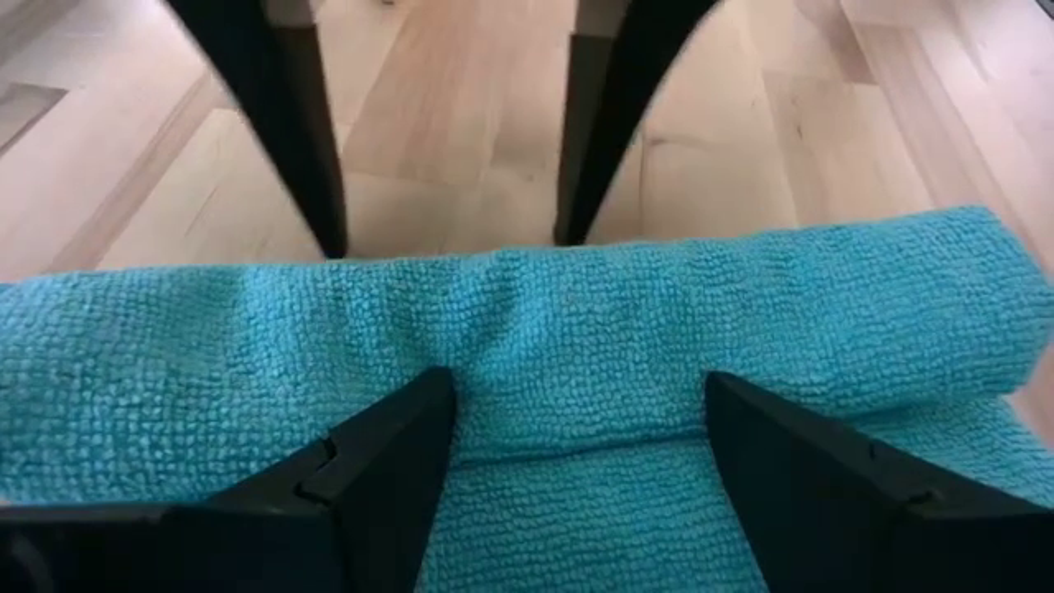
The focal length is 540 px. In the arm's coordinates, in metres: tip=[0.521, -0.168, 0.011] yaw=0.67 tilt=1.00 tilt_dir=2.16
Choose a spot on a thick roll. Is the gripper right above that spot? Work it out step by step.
Thick roll: at (692, 313)
Where the gripper would land: (580, 394)
Error right in the image ≈ 0.021 m
Error up in the image ≈ 0.014 m
Image right, in the arm's axes = (cos(yaw), sin(yaw)) = (cos(0.67), sin(0.67)) = (0.784, 0.621)
Image up, in the arm's axes = (-sin(yaw), cos(yaw)) = (-0.621, 0.784)
Move = error right × image right + error up × image up = 0.021 × (0.784, 0.621) + 0.014 × (-0.621, 0.784) = (0.008, 0.024) m
New position = tip + move = (0.521, -0.168) + (0.008, 0.024) = (0.529, -0.144) m
Length of the move = √(0.008² + 0.024²) = 0.025 m
Lined up (within 0.02 m)? 0.025 ≥ 0.02, so no
